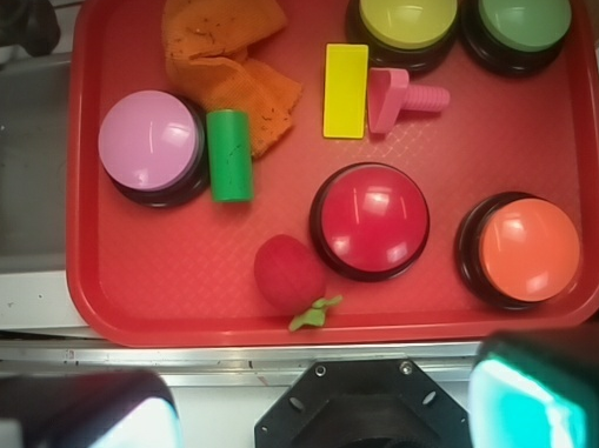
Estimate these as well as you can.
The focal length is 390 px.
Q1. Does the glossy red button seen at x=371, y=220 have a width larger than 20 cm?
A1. No.

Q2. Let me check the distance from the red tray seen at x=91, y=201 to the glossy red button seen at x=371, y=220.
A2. ~20.7 cm.

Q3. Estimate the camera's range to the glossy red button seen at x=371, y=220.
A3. ~25.8 cm.

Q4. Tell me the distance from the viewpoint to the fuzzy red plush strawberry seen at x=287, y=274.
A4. ~24.7 cm.

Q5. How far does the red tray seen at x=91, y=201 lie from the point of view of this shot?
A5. ~28.1 cm.

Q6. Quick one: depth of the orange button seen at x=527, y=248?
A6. ~26.2 cm.

